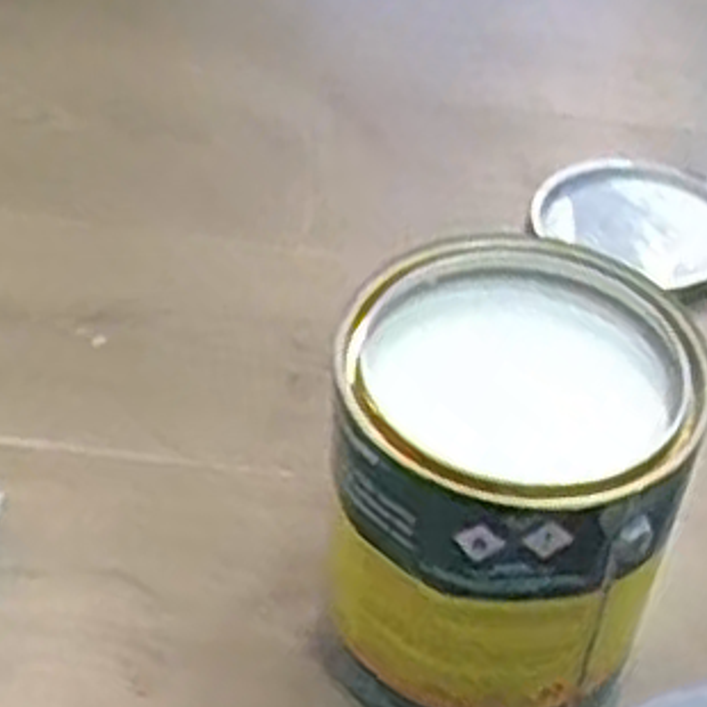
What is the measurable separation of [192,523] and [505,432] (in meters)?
0.188

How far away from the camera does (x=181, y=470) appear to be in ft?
2.656

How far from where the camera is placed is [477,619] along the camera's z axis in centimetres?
59.1

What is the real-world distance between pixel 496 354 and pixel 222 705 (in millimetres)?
222

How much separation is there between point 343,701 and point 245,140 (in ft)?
1.630

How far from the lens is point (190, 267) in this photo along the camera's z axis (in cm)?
93.3

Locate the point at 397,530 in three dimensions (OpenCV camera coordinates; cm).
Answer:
(1.9, 7.4, 57.7)

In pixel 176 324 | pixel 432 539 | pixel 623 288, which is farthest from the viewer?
pixel 176 324

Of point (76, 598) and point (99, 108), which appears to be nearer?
point (76, 598)

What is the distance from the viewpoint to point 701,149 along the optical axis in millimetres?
1106

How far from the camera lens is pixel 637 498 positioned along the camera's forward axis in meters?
0.546

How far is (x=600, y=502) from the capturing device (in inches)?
21.19

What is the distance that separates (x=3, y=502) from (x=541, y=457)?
0.302m

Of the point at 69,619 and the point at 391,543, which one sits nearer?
the point at 391,543

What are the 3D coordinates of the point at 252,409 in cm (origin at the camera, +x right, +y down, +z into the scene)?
(-6.2, 3.5, 85.9)

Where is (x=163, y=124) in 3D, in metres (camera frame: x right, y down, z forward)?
(-0.138, -0.167, 1.057)

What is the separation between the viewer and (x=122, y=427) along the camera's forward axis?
0.850 meters

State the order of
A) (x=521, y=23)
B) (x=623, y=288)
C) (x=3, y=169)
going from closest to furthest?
(x=623, y=288) < (x=3, y=169) < (x=521, y=23)

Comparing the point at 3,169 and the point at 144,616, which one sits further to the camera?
the point at 3,169

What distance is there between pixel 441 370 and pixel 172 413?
0.720 feet

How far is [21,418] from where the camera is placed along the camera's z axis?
2.793 ft

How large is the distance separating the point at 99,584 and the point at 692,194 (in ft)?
1.721

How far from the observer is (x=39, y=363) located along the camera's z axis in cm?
88.1
